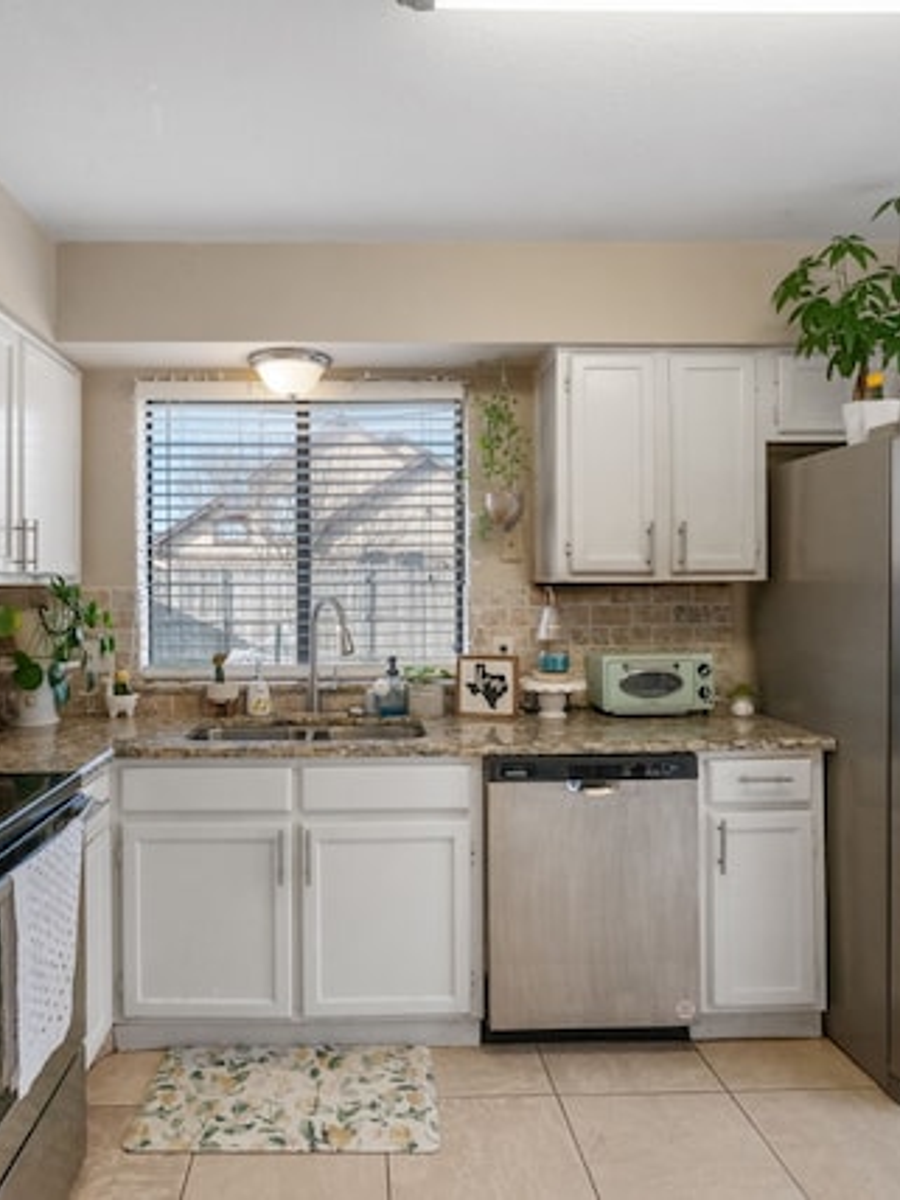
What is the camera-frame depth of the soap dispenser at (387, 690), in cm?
323.6
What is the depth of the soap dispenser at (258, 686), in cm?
324.6
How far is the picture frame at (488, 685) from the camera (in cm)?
319.5
